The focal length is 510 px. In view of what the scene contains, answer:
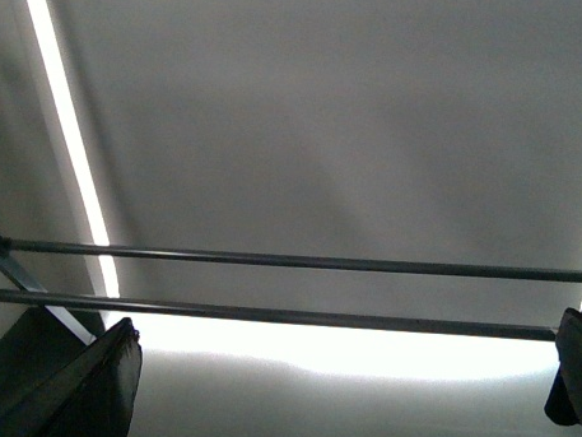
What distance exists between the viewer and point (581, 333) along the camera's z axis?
0.09m

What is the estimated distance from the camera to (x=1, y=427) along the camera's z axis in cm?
6.8

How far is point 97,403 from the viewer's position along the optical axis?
8.1cm

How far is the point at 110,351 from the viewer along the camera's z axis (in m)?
0.09

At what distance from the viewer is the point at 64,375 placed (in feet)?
0.26

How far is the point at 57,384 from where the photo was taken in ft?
0.26

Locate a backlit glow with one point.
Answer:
(333, 349)

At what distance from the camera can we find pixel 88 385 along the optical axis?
0.259 feet

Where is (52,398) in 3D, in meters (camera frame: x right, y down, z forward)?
(-0.035, 0.027, 0.075)

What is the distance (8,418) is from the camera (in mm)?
70
